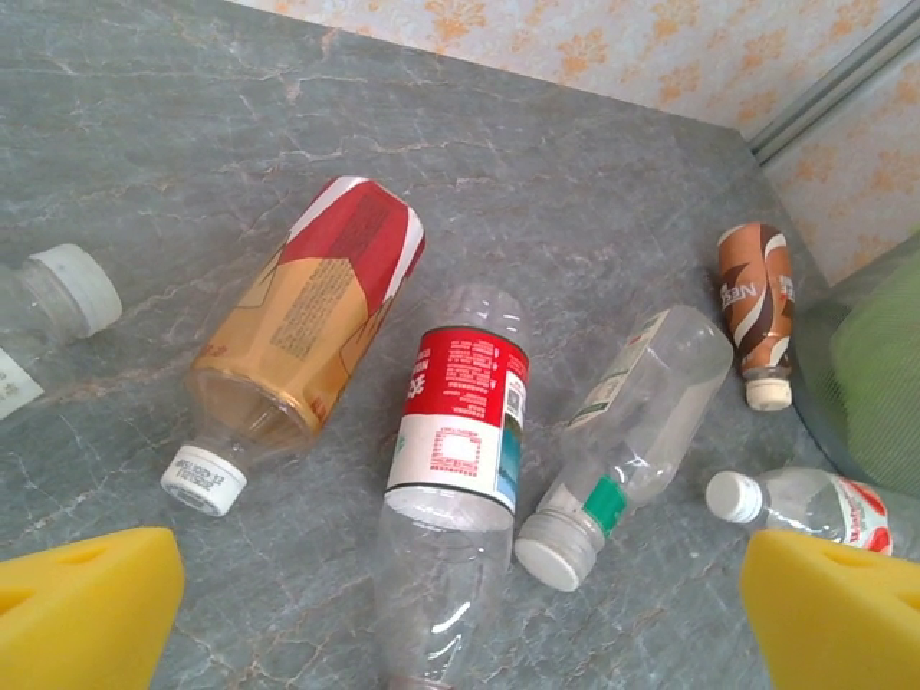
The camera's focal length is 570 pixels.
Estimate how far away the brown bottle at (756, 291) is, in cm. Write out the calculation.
Actual size: about 16.7 cm
Edges: (754, 223), (762, 410)
Size in pixels = sqrt((762 - 754)^2 + (410 - 223)^2) = 187 px
Distance = focal length * actual size / size in pixels = 570 * 16.7 / 187 = 50.9 cm
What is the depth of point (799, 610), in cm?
7.9
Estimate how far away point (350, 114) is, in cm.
42.3
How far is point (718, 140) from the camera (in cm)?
69.0
